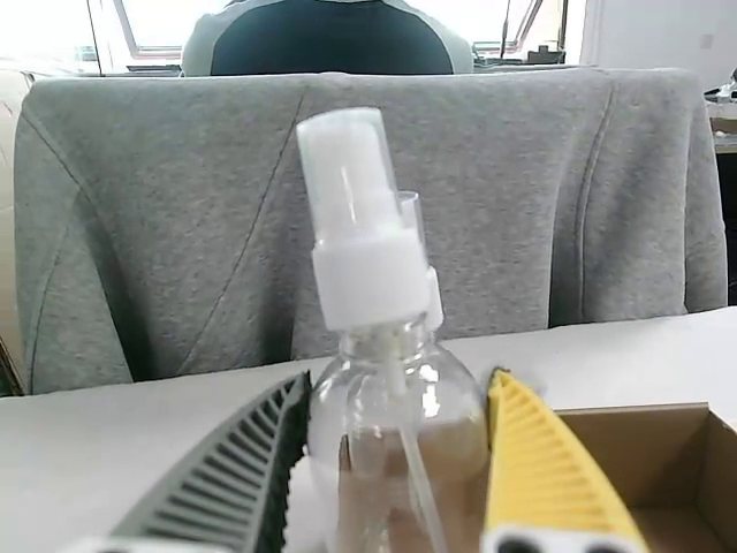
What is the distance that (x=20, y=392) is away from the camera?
15.44 inches

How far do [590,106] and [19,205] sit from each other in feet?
1.29

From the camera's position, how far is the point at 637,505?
24.7cm

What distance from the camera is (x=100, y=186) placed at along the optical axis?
1.125ft

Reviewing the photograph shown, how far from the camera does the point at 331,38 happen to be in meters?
0.64

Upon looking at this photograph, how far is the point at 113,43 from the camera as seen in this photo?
210.8 cm

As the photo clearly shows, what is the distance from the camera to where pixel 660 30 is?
2461 millimetres

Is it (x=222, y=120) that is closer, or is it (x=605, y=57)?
(x=222, y=120)

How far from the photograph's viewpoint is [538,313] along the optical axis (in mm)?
433

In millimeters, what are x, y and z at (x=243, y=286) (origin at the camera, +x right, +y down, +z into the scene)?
(-93, 5, 381)

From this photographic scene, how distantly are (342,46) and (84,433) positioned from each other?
515mm

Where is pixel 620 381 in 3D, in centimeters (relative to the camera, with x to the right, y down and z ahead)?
(17.5, 7.2, 36.6)

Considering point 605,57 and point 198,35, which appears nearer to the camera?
point 198,35

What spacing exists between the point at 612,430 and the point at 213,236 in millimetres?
270

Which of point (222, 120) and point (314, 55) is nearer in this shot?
point (222, 120)

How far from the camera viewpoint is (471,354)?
1.340ft

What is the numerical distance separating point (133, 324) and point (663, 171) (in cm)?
42.2

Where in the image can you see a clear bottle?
[397,451]
